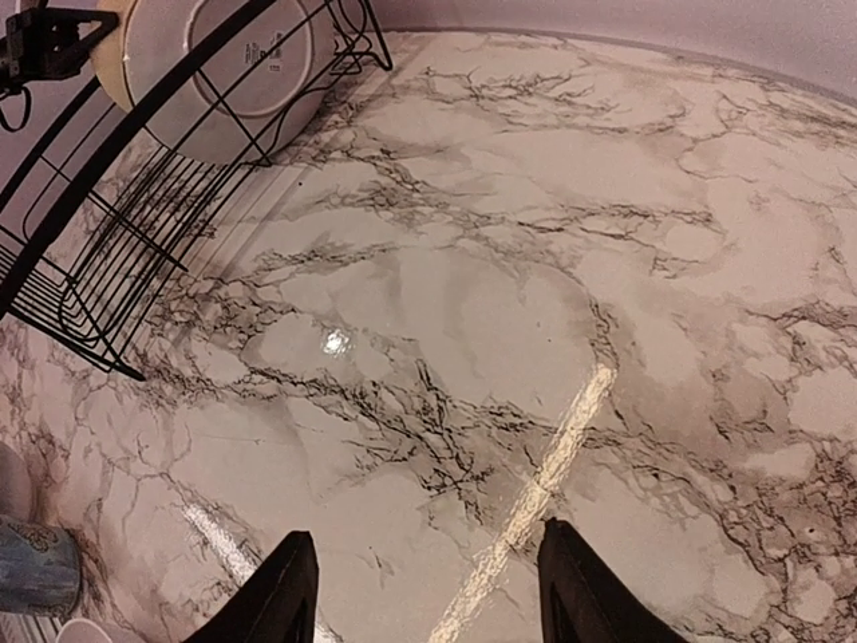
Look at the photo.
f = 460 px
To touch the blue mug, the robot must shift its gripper 12.0 inches to the left, 7.6 inches down and 3.4 inches forward.
